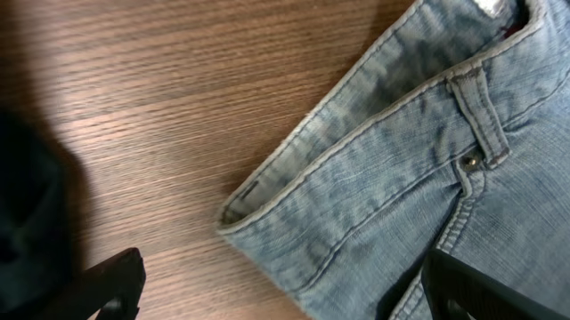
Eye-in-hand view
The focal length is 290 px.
Lateral shift needed to align the end effector with the waistband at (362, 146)? A rough figure will do. Say it as you would aloud.

four centimetres to the right

For the denim, what's the left/right correction for the gripper? A rough figure will do. Say it as you would aloud.

seven centimetres to the right

how far is the waistband in front of gripper along the direction its pointing
A rough figure will do. Say it as you would aloud.

five centimetres

Based on the hand-eye camera, up or down to aim at the waistband?

up

tcp to the denim along the approach axis, how far
A rough figure will do. Say it as you would aloud.

six centimetres

